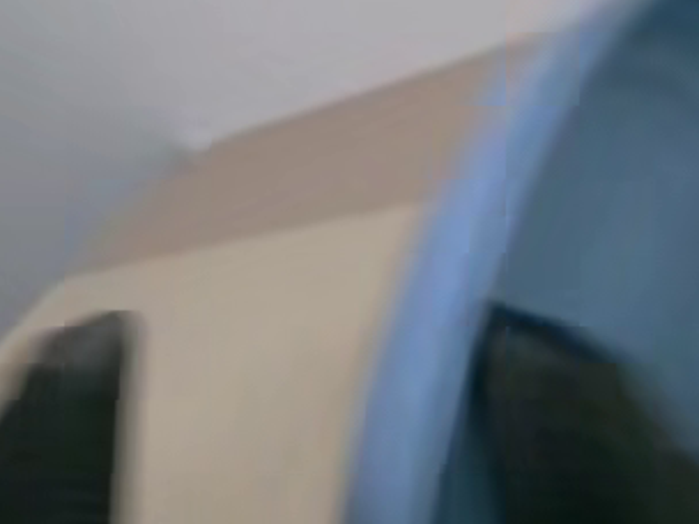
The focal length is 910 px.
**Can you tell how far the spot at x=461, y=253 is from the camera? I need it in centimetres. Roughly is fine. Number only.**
9

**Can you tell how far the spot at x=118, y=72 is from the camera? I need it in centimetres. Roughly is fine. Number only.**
81

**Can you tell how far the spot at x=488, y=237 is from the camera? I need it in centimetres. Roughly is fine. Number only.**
9

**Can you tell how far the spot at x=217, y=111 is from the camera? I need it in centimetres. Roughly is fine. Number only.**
81

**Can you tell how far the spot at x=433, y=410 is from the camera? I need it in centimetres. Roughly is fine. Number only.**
8

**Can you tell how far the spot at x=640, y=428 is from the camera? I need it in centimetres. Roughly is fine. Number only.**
8

